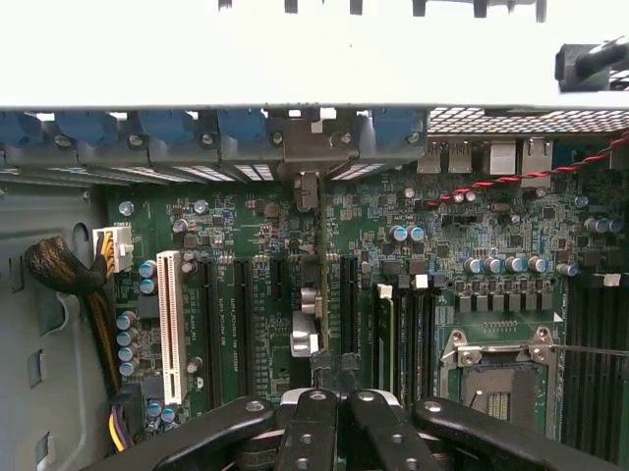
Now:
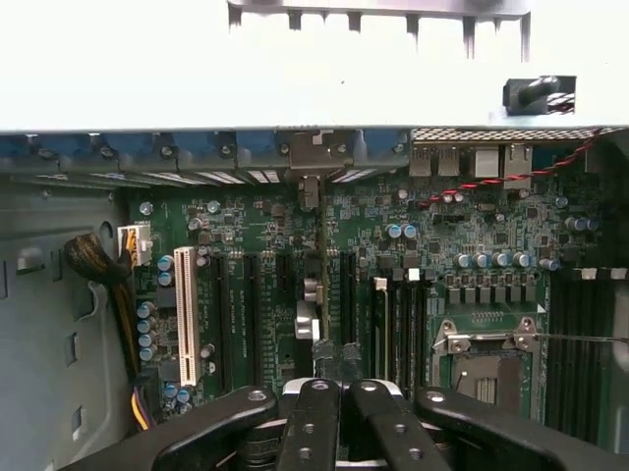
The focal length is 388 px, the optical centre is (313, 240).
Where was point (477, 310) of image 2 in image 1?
[489, 319]
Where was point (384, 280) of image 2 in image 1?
[389, 287]
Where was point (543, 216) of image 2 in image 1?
[560, 217]
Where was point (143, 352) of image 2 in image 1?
[124, 367]
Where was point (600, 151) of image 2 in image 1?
[626, 146]
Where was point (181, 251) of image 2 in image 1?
[164, 256]
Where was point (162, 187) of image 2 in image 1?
[144, 185]
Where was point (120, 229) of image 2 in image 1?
[96, 231]
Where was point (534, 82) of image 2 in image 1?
[595, 49]
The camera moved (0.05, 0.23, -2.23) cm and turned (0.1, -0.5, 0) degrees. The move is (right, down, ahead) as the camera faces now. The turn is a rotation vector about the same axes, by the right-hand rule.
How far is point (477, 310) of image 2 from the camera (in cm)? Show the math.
Same point in image 1: (489, 319)
Lens distortion: small
With the camera's turn undone = (489, 319) rotated by (-0.1, 0.5, 0) degrees = (493, 320)
Disparity in x = 493 - 477 = 16 px
Pixels from centre = 493 - 313 = 180 px
Depth = (focal length * move right - pixels from centre * move ahead) / disparity = (388 * 0.05 - 180 * (-2.23)) / 16 = (19.4 - (-401.4)) / 16 = 420.8 / 16 = 26.3 cm
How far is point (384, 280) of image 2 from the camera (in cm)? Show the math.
Same point in image 1: (389, 287)
Lens distortion: small
With the camera's turn undone = (389, 287) rotated by (-0.1, 0.5, 0) degrees = (393, 288)
Disparity in x = 393 - 384 = 9 px, too small to triangulate
Depth: about 23.4 cm
